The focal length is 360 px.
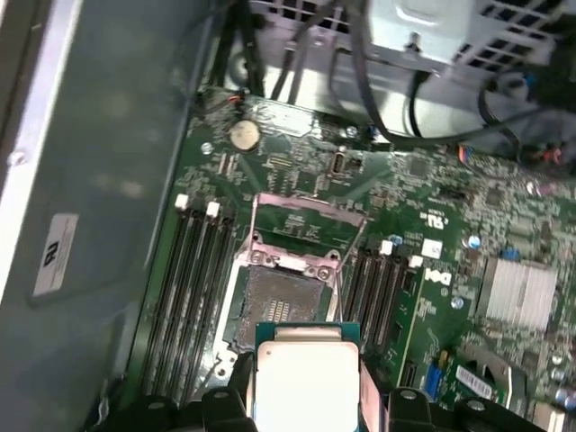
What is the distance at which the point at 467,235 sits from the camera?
251 mm

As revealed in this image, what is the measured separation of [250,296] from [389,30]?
17.6 cm

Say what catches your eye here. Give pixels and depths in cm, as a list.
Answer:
- heatsink (521,292): 23.9 cm
- open socket (283,301): 24.3 cm
- cpu (306,379): 14.4 cm

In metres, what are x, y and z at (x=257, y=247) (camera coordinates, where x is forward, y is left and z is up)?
(0.230, 0.019, -0.017)

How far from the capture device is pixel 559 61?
19.5cm

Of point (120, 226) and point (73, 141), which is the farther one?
point (120, 226)

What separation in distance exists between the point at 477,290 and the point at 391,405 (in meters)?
0.183

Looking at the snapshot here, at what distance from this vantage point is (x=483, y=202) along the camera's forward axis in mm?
252

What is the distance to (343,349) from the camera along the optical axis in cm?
14.7

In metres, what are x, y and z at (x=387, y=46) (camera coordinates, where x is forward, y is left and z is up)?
(0.169, -0.048, 0.084)

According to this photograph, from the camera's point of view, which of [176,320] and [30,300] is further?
[176,320]

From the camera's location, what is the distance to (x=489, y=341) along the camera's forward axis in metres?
0.249

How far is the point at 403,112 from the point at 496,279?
135 millimetres

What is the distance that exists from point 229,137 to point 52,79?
15.3 cm

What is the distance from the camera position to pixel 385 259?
0.242 meters

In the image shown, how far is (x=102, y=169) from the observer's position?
148mm

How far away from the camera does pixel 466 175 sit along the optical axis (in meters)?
0.252

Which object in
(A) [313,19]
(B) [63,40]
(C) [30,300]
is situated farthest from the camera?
(A) [313,19]
